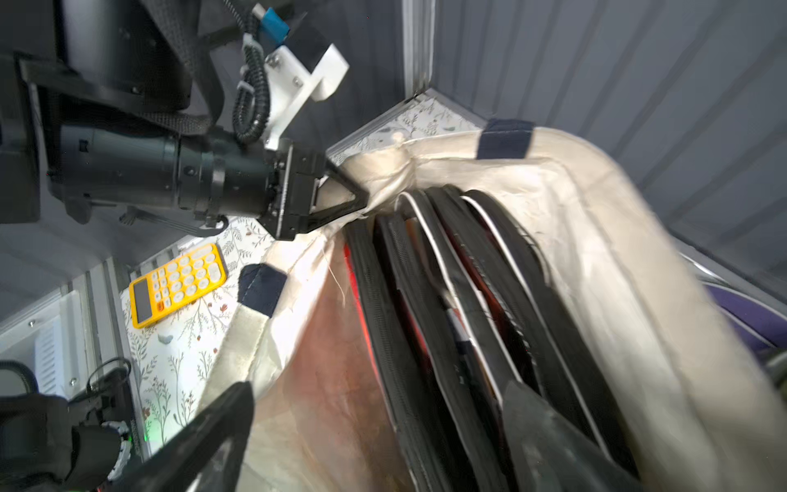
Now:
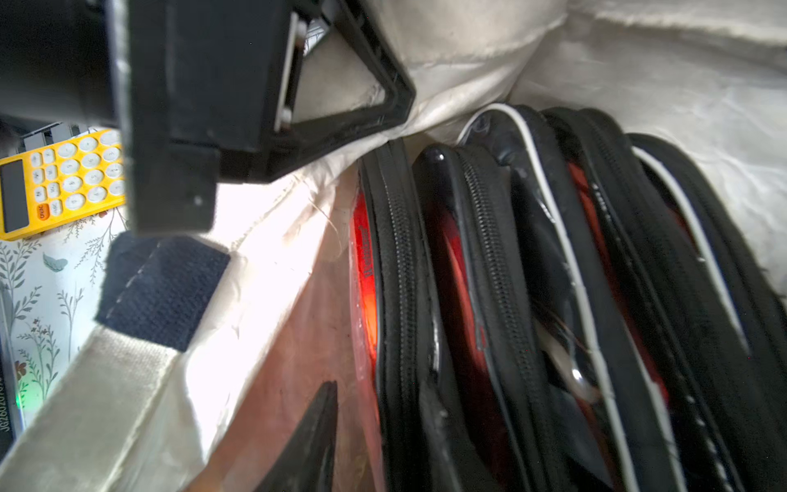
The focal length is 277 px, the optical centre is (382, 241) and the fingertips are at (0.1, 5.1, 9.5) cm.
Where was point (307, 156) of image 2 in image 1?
[322, 223]
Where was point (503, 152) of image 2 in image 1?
[406, 211]
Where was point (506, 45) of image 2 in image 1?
[395, 170]
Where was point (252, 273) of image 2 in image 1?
[296, 285]
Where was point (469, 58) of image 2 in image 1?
[384, 176]
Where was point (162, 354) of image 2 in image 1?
[262, 317]
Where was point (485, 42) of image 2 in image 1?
[387, 170]
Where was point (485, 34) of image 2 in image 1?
[386, 168]
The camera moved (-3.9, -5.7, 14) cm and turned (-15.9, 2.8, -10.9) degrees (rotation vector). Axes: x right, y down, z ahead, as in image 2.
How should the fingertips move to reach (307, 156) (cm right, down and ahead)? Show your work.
In image 1: (322, 223)
Lens distortion: small, but non-square pixels can throw off triangulation
Depth: about 9.2 cm
Right of the camera: about -2.5 cm
Down from the camera: about -2.6 cm
Offset = (right, down, depth) - fingertips = (-2.5, -2.6, 9.2) - (0.1, 5.1, 9.5) = (-2.6, -7.7, -0.3) cm
Would closing now pinch that exact spot? no
